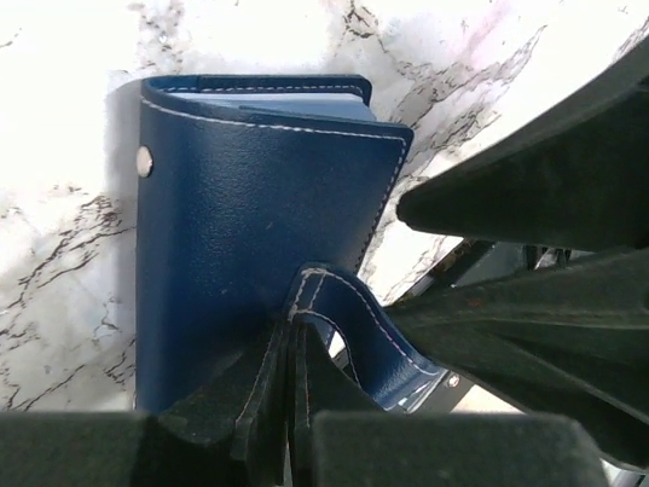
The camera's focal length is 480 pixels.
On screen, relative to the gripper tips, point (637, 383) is lower.
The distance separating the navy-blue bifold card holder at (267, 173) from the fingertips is 6 cm.
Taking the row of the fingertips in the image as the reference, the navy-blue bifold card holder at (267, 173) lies above it.
